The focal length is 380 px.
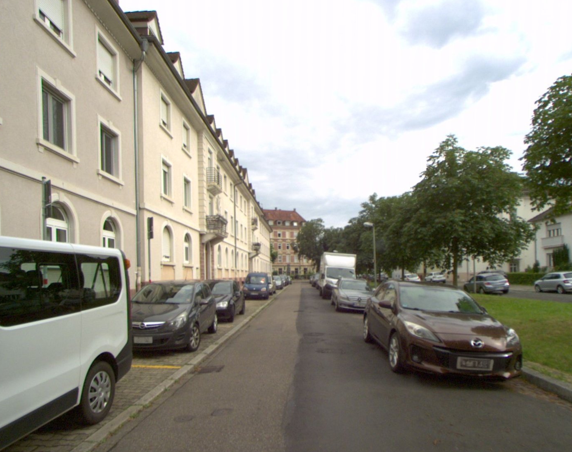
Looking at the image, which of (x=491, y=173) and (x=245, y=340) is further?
(x=491, y=173)

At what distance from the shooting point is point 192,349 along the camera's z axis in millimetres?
7674

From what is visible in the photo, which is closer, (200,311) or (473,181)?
(200,311)

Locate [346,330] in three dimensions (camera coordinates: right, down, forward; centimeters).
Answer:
(145, 251, 873)

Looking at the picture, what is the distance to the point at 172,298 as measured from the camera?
33.2 ft

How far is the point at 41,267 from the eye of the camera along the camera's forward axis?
331 cm

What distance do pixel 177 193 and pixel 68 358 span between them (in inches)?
634

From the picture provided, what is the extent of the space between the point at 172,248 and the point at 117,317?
13888 millimetres

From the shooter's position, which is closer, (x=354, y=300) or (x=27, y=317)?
(x=27, y=317)

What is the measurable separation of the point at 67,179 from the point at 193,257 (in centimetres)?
1055

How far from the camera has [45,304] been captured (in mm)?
4153

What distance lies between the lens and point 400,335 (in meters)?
5.21

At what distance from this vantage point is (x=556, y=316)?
31.6ft

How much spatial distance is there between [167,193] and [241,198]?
2053cm

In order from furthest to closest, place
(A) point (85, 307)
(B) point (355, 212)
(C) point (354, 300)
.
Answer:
1. (B) point (355, 212)
2. (C) point (354, 300)
3. (A) point (85, 307)

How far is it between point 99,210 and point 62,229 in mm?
1813

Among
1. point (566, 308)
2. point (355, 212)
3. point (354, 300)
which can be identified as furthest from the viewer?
point (355, 212)

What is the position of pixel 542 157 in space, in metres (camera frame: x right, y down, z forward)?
(5.66, -1.46, 8.54)

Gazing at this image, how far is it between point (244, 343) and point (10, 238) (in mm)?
5751

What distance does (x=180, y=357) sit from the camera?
7.67 m

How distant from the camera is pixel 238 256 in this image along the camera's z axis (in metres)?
36.5

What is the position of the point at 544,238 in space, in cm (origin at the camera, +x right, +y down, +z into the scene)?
(2737, 145, 3976)

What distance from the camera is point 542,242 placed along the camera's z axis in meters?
40.7
